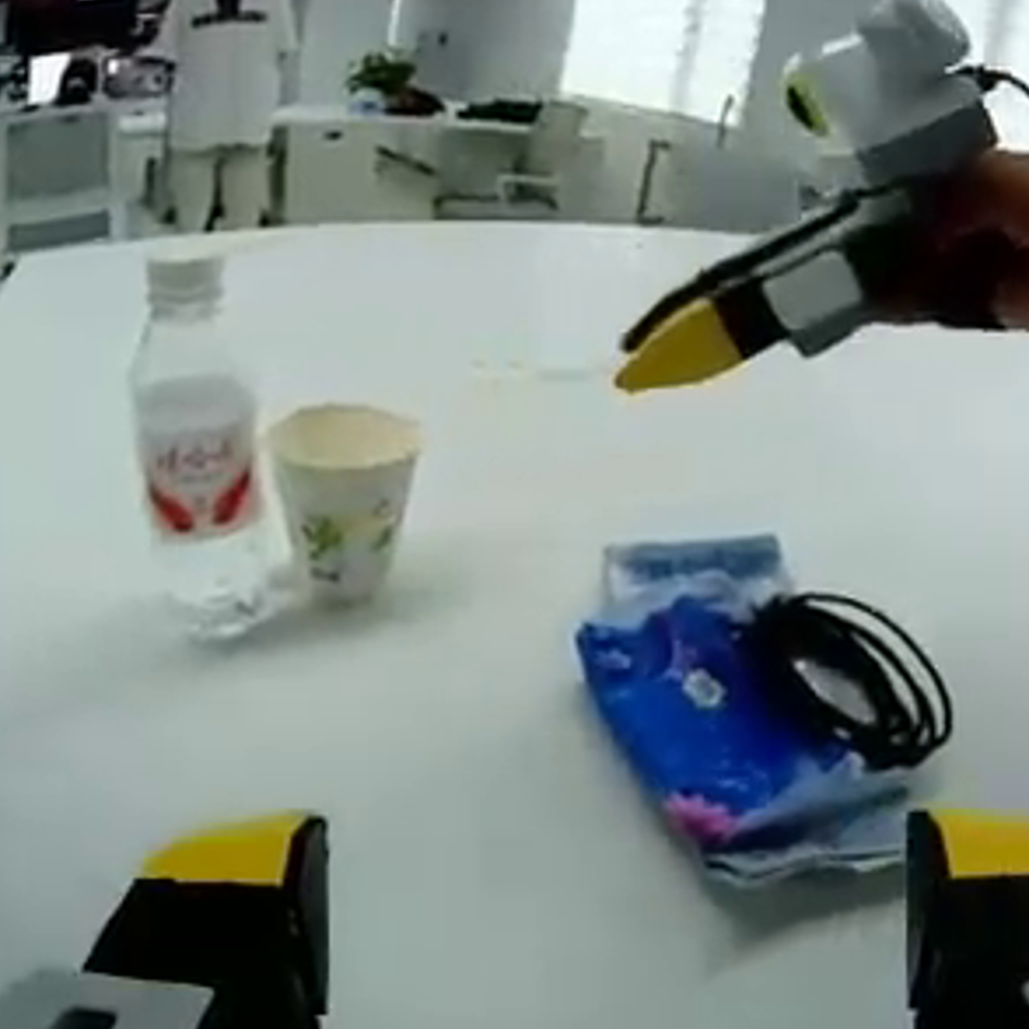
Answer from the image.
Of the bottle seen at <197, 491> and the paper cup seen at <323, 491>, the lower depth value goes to the bottle.
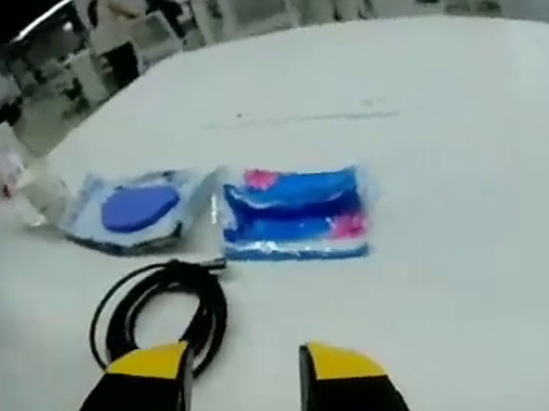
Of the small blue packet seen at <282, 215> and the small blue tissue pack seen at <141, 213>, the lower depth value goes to the small blue packet.
